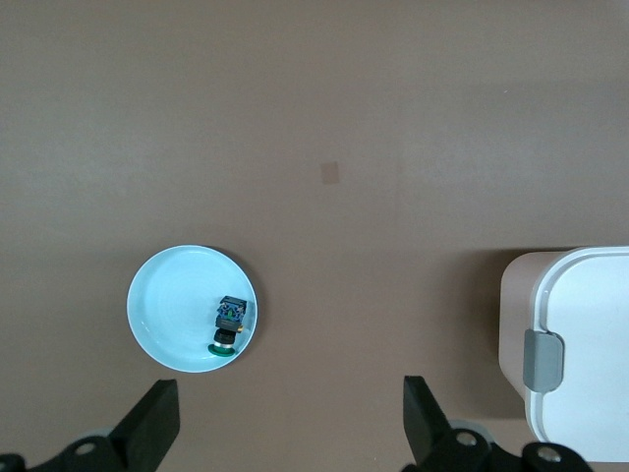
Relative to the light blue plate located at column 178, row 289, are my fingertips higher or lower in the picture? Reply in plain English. In the picture, the fingertips appear lower than the light blue plate located at column 178, row 289.
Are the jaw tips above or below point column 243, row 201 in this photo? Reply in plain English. In the photo, the jaw tips are below point column 243, row 201.
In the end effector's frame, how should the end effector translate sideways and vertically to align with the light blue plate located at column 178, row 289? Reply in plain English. The alignment correction needed for the light blue plate located at column 178, row 289 in the gripper frame is 19.1 cm to the left and 4.2 cm down.
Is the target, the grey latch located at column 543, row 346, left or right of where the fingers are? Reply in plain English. With the gripper as reference, the grey latch located at column 543, row 346 sits to the right.
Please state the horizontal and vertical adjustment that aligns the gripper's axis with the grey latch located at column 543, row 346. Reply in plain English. Aligning the claw with the grey latch located at column 543, row 346 in the end effector's frame takes 24.4 cm to the right and 6.8 cm down.
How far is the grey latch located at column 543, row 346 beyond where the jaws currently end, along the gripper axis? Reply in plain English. To be level with the grey latch located at column 543, row 346, the gripper must still advance 22.4 cm.
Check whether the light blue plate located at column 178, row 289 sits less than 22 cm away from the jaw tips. No.
